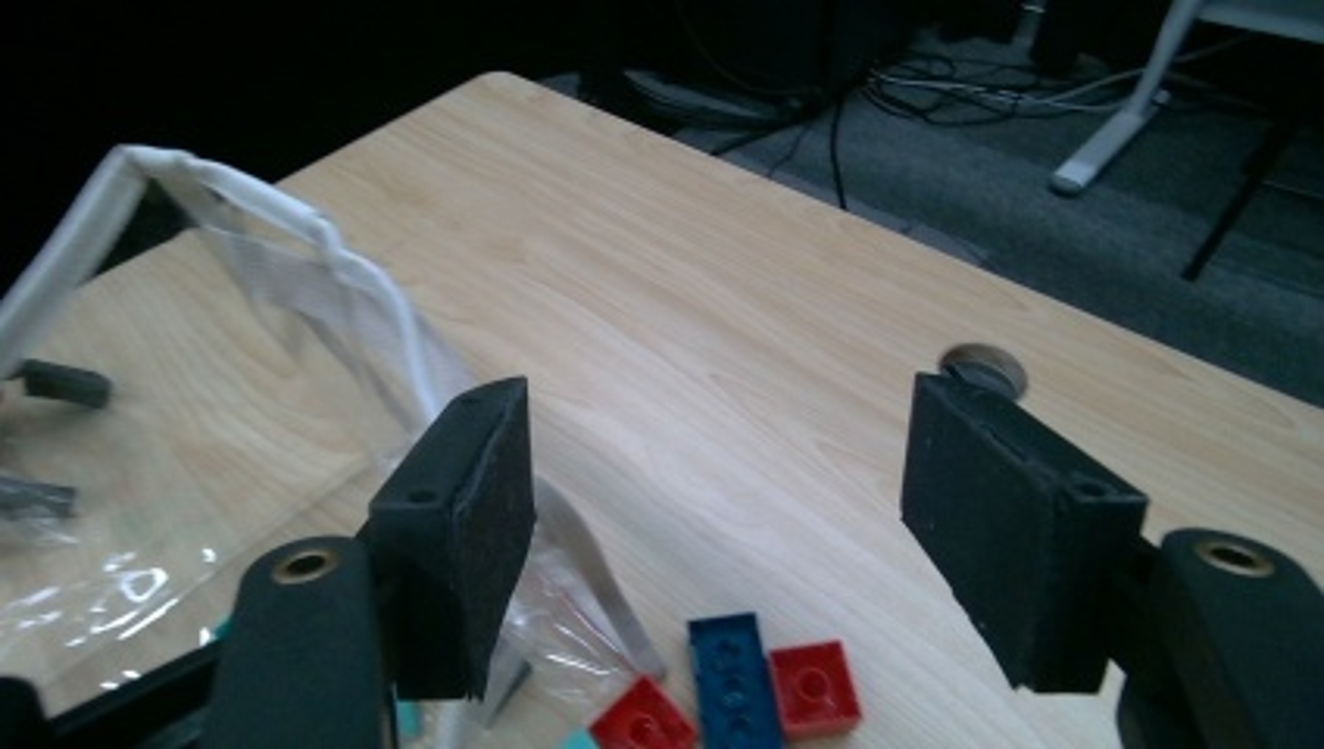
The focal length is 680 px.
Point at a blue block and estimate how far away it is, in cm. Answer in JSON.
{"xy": [738, 703], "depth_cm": 27.8}
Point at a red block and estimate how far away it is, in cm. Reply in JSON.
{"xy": [810, 672], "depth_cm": 27.6}
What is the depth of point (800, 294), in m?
0.44
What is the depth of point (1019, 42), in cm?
193.3
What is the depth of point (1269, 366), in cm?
115.8
